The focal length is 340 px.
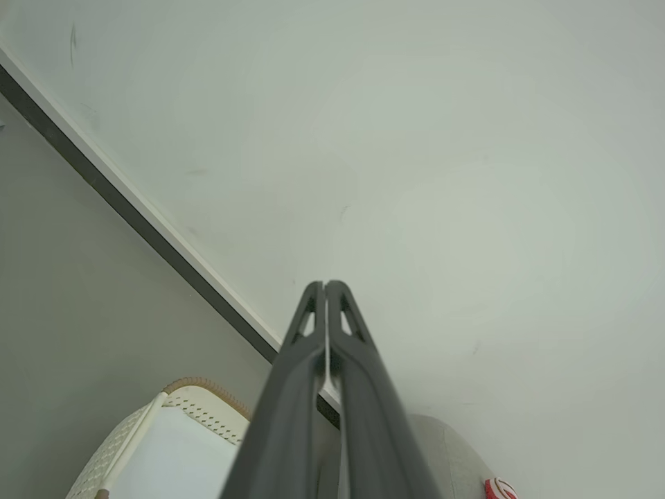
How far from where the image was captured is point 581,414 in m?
0.796

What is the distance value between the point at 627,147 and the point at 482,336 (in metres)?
0.411

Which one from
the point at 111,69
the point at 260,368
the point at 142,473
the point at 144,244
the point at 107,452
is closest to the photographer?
the point at 107,452

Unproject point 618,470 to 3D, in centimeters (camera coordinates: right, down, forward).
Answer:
(79.5, 61.3, 89.1)

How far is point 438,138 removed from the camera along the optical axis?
20.95 inches

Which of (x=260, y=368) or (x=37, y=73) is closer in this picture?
(x=37, y=73)

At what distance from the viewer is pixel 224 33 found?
484 mm

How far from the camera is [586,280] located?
62.6cm

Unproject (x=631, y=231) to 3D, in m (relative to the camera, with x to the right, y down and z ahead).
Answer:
(0.506, -0.030, 0.574)

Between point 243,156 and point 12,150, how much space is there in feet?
1.231

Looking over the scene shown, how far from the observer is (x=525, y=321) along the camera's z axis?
2.242 ft

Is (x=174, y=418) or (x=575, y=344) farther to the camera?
(x=575, y=344)

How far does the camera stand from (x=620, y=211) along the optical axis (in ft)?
1.841

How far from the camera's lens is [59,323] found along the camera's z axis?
45.8cm

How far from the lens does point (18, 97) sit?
1.751 ft

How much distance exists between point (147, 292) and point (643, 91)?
852mm

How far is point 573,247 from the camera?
599mm

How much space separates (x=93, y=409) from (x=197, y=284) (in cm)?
30.8

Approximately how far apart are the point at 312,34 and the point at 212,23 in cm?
14.6

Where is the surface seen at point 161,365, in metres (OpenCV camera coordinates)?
(-0.298, 0.202, 0.561)

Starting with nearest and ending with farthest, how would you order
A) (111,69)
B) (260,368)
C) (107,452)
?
(107,452)
(111,69)
(260,368)

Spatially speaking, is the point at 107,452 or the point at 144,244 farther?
the point at 144,244

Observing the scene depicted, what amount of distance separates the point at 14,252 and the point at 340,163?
505mm
